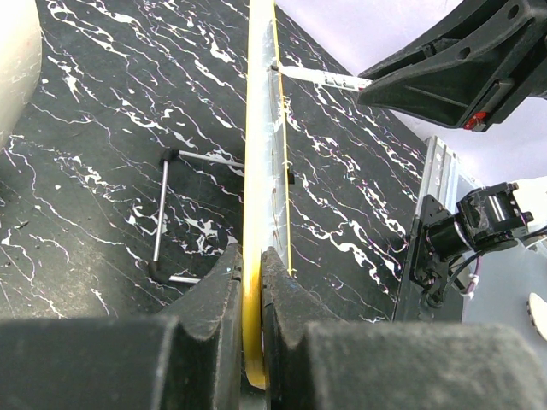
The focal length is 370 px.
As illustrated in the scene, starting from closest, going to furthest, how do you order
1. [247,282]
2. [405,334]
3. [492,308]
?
[405,334] → [247,282] → [492,308]

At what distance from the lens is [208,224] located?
409 millimetres

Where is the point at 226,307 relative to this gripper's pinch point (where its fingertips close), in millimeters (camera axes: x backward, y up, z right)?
(68, -4, -2)

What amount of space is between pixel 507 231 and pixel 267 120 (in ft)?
1.57

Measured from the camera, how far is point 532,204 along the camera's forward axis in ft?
1.62

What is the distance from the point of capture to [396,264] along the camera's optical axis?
558mm

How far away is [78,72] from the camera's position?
1.318 feet

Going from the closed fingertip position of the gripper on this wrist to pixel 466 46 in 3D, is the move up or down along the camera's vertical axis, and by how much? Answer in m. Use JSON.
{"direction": "up", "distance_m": 0.122}

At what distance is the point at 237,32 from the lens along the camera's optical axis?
0.60 m

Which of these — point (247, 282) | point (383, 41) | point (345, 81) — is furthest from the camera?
point (383, 41)

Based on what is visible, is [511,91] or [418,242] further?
[418,242]

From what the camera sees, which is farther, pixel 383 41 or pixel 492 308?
pixel 383 41

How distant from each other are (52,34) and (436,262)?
0.61m

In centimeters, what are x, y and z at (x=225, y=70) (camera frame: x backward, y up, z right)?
(-53.9, 19.7, -7.1)

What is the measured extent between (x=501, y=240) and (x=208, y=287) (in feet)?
1.77

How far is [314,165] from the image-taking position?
0.56 metres

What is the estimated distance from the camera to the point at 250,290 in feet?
0.38

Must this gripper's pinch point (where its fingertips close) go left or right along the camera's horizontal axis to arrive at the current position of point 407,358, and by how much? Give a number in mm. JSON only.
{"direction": "right", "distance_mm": 20}

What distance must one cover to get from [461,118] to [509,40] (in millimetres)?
64

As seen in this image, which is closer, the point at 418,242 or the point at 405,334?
the point at 405,334

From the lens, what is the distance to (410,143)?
0.75 m

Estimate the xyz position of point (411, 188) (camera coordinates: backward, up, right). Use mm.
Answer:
(-678, 30, 249)

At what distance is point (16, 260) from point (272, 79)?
26.4 centimetres

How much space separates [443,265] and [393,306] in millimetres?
146

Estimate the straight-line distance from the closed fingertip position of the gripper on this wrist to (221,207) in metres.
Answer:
0.28

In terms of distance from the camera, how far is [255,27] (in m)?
0.18

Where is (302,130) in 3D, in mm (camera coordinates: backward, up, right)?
(-577, 116, 45)
